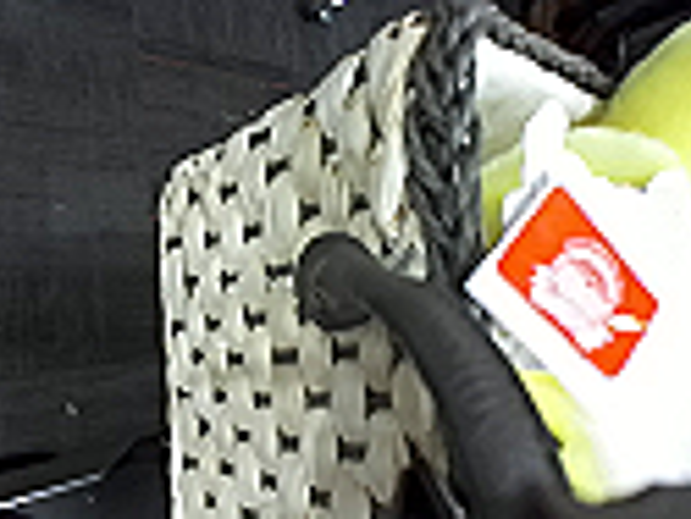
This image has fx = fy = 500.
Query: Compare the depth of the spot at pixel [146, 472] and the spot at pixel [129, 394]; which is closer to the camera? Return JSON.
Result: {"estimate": "spot at pixel [146, 472]"}
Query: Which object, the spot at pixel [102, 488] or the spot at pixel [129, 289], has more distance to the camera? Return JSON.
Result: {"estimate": "spot at pixel [129, 289]"}
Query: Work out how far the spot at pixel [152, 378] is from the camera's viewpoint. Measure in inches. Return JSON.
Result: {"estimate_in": 32.9}
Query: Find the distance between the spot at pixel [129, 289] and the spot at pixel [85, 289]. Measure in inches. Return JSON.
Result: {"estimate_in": 2.6}
